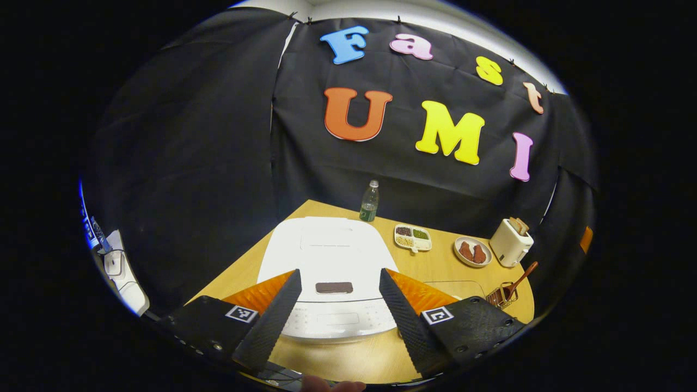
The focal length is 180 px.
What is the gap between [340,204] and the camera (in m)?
0.875

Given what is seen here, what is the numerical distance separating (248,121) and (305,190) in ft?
1.607

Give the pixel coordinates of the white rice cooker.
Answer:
(332, 250)

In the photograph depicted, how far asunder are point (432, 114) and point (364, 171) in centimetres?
44.2

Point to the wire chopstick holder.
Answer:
(500,296)

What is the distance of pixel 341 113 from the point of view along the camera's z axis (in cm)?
69.4

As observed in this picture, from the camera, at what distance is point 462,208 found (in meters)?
0.722

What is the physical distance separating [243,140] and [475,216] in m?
1.185

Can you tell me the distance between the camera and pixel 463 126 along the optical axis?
0.591 m

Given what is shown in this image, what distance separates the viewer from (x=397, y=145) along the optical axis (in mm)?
711

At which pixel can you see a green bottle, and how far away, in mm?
(369, 201), 568 mm

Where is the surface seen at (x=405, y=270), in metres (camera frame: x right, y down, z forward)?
(0.168, 0.239, 0.441)

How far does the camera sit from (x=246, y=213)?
0.769 meters

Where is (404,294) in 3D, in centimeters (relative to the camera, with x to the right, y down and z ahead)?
(4.0, 7.6, 9.9)

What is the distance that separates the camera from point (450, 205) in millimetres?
739

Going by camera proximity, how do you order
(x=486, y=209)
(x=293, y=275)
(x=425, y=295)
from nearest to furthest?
(x=425, y=295), (x=293, y=275), (x=486, y=209)

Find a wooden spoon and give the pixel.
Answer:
(521, 279)

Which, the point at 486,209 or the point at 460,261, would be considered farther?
the point at 486,209

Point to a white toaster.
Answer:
[510, 241]

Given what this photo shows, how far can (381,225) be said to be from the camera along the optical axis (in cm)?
67.9

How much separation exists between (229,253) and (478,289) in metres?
1.097

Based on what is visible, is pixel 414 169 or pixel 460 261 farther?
pixel 414 169
